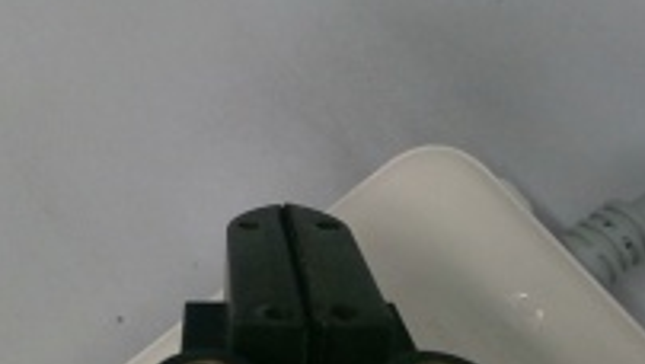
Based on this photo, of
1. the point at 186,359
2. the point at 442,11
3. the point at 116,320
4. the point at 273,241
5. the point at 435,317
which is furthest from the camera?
the point at 442,11

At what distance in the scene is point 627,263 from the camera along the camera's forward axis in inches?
5.48

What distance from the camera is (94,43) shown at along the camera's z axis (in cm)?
18.2

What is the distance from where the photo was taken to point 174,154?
0.557 feet

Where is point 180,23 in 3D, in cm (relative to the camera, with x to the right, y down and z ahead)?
(-3.8, -4.2, 18.2)

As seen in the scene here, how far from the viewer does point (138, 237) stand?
0.163 meters

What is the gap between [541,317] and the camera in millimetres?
125

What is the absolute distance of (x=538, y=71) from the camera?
17.1 centimetres

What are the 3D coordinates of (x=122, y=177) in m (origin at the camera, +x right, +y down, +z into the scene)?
(-0.050, -0.001, 0.169)

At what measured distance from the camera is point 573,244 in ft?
0.455

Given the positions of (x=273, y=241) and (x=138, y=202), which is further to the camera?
(x=138, y=202)

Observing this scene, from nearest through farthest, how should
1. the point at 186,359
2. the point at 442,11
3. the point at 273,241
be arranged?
the point at 186,359 → the point at 273,241 → the point at 442,11

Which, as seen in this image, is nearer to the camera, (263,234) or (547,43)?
(263,234)

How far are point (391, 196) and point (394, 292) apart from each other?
0.018 meters

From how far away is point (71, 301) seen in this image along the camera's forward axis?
159 mm

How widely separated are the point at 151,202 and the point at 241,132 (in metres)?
0.028

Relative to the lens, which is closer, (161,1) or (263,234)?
(263,234)

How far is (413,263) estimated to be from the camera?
0.129 metres

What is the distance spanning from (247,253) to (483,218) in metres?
0.056

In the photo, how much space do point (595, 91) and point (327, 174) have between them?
0.062 metres

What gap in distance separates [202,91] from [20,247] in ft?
0.199

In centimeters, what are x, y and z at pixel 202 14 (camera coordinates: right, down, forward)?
(-3.2, -4.4, 18.2)

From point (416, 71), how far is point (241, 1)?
1.93 inches
